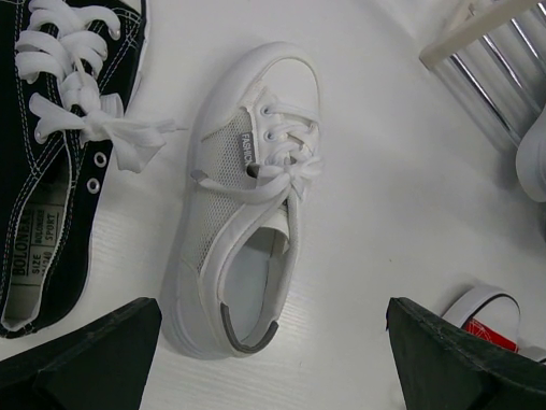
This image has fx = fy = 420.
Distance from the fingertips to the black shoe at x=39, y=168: 0.141 m.
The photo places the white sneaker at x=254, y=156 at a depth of 0.269 m.
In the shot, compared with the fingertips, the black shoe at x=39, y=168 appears higher.
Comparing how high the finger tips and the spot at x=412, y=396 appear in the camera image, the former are higher.
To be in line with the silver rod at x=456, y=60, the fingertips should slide 0.185 m right.
